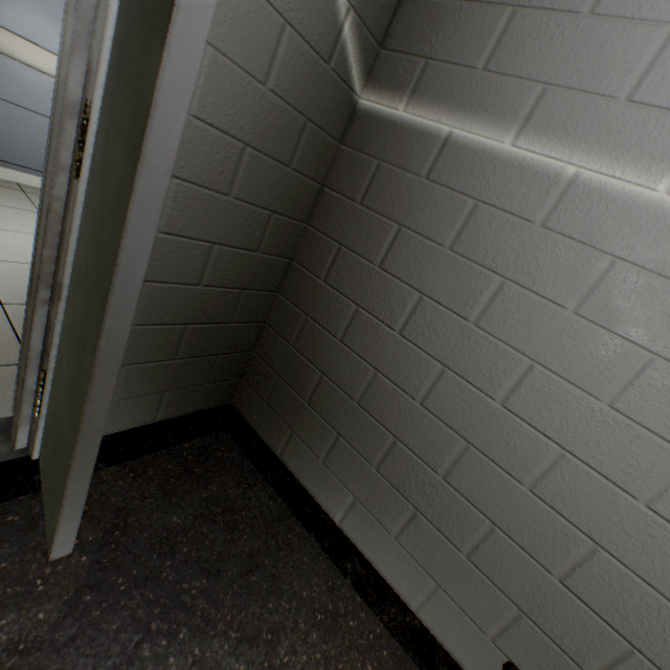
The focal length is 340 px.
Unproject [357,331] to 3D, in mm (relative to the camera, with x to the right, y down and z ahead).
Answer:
(89, -14, 1322)

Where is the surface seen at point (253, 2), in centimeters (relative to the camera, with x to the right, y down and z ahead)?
(-21, -85, 86)

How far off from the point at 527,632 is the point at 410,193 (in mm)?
1456

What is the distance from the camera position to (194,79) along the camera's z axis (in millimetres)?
518

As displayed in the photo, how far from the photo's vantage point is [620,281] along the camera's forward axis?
867mm

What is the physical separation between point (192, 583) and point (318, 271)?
3.79 ft

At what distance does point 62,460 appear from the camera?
2.77 feet

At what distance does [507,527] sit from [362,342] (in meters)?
0.76

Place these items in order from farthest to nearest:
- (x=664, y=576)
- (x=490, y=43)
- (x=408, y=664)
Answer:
(x=408, y=664), (x=490, y=43), (x=664, y=576)

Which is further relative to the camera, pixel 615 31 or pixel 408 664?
pixel 408 664

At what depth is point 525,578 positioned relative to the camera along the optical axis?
1.03 meters

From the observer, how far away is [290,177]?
4.08 feet

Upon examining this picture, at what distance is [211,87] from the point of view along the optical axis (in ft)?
2.94

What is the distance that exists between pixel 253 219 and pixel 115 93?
590 mm

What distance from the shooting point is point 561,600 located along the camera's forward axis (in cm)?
97

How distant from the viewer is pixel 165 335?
1241 mm

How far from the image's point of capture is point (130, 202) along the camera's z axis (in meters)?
0.56

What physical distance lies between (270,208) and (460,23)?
2.75ft

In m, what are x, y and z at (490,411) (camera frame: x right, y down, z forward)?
(0.49, 0.24, 1.06)

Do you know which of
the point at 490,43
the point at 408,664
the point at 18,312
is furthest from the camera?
the point at 18,312

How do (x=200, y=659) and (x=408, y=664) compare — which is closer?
(x=200, y=659)

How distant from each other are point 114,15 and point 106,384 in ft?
2.48
